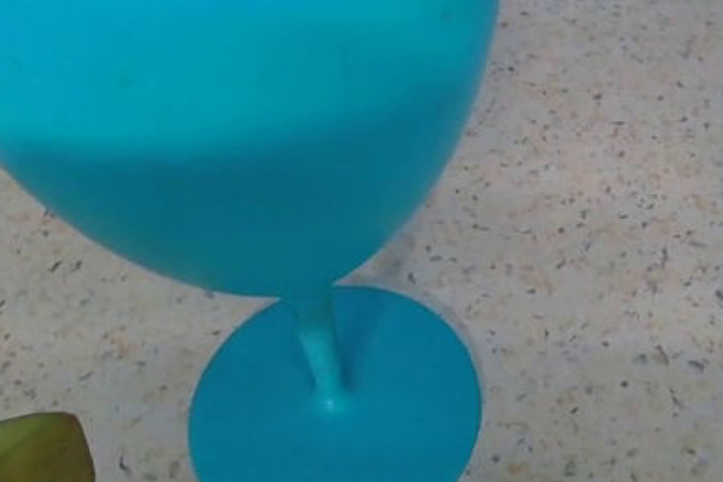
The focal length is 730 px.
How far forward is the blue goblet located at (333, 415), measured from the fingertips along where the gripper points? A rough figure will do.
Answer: 3 in.
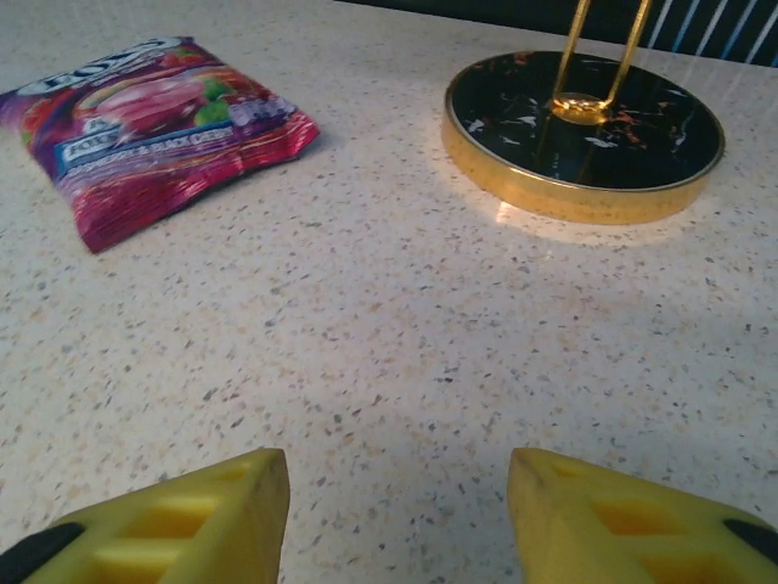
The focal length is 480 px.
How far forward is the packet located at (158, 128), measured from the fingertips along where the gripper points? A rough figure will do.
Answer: 7 in.
